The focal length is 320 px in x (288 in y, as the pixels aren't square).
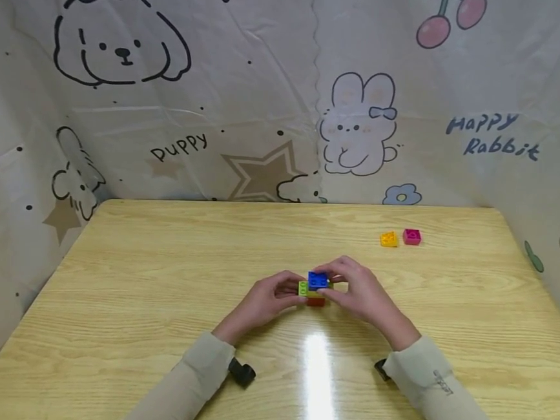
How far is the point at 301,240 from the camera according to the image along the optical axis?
0.718m

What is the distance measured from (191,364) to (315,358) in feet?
0.661

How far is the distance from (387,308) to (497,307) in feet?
0.911

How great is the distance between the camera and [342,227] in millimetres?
743

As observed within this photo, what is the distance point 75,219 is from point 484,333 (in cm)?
86.3

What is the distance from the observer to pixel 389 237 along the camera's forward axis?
69.8 cm

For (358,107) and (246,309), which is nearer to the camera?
(246,309)

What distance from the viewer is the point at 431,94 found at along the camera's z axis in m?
0.578

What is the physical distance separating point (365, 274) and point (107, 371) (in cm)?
45.0

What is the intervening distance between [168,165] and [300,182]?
1.033 ft

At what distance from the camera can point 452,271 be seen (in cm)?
64.3

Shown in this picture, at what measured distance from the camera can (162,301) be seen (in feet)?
2.026

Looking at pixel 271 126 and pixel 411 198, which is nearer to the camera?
pixel 271 126

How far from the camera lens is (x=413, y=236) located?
0.691 meters

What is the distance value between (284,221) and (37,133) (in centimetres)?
52.6

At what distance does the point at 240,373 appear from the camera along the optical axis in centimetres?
49.4

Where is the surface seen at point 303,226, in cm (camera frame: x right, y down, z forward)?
(5.7, 4.3, 74.9)

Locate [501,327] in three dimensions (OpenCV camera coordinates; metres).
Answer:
(0.398, 0.234, 0.559)

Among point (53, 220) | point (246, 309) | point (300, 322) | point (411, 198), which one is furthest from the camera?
point (411, 198)

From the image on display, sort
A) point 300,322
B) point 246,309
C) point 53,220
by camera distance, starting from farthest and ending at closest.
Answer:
point 53,220 > point 300,322 > point 246,309

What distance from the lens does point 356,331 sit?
561 mm

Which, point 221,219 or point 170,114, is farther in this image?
point 221,219

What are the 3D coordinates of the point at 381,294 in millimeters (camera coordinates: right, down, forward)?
(155, 145, 483)
